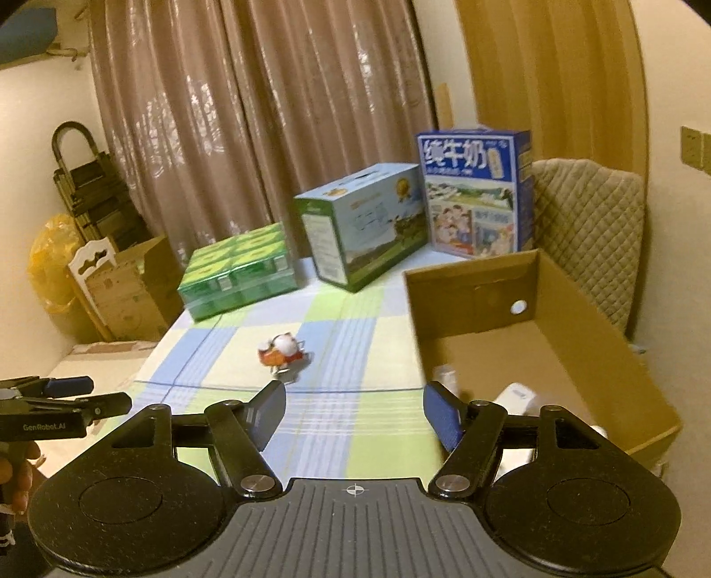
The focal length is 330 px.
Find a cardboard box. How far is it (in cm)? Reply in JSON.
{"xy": [364, 221], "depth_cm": 65.1}
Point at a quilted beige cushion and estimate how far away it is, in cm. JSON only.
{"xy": [589, 205], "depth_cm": 62.2}
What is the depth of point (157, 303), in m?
1.222
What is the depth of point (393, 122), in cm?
136.5
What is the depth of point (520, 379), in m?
0.414
